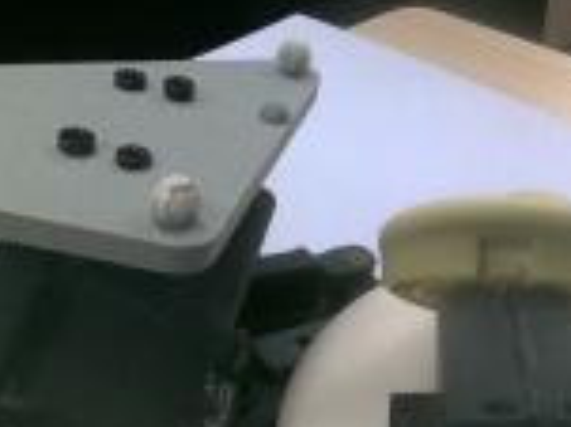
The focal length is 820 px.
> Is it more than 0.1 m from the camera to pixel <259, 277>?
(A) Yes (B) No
(A) Yes
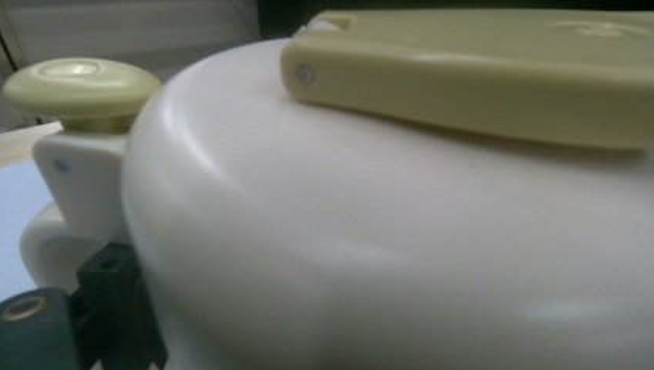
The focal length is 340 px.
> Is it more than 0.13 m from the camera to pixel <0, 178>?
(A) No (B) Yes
(B) Yes
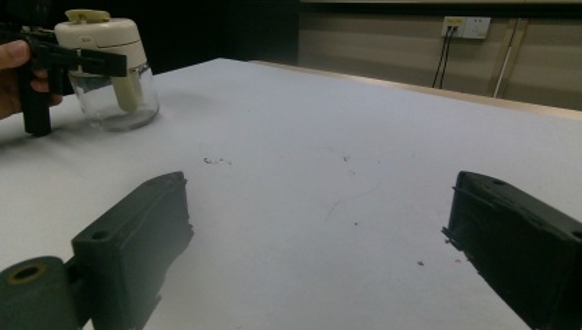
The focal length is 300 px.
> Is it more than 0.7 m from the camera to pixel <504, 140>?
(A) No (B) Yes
(A) No
